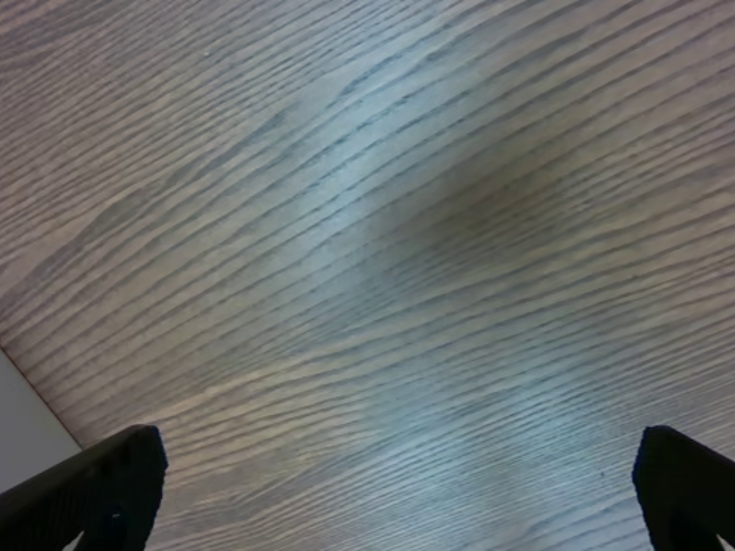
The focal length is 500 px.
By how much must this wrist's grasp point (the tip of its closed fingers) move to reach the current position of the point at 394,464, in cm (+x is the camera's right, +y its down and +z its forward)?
(1.2, 8.1, 20.9)

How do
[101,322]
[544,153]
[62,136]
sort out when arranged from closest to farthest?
[544,153] → [62,136] → [101,322]

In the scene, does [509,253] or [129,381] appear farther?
[129,381]

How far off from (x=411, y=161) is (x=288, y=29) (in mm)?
87

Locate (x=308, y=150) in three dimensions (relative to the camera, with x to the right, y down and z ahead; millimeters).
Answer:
(-30, -64, 258)

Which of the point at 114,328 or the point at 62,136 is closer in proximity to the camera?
the point at 62,136

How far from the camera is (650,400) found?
0.273 meters

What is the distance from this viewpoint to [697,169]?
23.6cm

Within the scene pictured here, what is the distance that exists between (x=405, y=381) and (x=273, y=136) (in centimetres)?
15.3

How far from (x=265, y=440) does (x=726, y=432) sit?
0.271 m

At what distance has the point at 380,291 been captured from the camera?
275 millimetres

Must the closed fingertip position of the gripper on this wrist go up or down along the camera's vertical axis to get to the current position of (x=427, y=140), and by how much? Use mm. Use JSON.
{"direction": "up", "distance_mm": 103}

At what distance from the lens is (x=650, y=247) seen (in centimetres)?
25.0

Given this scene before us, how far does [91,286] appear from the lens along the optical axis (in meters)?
0.295

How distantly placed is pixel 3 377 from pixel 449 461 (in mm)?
272

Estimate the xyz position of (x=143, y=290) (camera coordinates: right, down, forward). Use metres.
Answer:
(-0.129, 0.008, 0.292)

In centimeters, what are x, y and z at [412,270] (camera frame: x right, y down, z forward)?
(2.5, -0.3, 26.9)

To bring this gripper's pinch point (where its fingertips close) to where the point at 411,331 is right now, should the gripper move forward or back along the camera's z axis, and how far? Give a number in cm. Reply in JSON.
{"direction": "forward", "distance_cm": 18.4}

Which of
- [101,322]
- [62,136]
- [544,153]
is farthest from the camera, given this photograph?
[101,322]

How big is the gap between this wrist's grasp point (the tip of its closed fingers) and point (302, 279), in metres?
0.190

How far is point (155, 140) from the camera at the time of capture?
267 millimetres

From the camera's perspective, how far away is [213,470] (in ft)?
1.055

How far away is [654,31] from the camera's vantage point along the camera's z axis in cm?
22.3

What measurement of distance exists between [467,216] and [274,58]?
12.5cm

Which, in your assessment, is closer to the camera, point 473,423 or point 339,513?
point 473,423

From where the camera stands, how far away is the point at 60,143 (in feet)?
0.897

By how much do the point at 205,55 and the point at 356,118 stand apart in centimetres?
8.1
